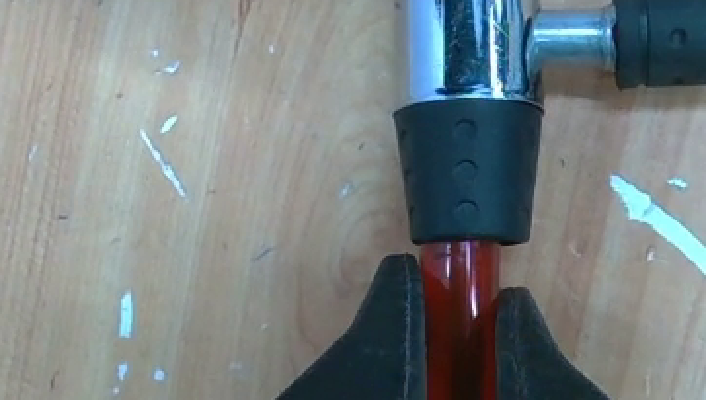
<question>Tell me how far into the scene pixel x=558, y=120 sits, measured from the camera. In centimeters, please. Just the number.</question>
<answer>15.0</answer>
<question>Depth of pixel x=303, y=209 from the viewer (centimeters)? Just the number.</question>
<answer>16.3</answer>
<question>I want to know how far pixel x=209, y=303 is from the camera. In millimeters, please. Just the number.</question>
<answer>168</answer>
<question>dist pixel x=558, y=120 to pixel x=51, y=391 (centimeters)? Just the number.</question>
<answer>11.3</answer>
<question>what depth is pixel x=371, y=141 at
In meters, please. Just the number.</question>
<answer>0.159</answer>
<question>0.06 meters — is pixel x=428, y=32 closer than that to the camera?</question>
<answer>No.</answer>
